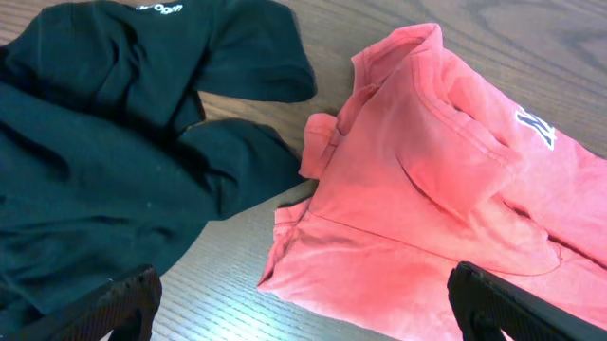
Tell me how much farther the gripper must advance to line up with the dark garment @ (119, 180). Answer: 15 centimeters
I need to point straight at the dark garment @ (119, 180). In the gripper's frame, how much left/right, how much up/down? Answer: 16 centimeters to the left, then 5 centimeters down
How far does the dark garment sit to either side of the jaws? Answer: 16 centimeters to the left
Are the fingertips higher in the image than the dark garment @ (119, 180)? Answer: no
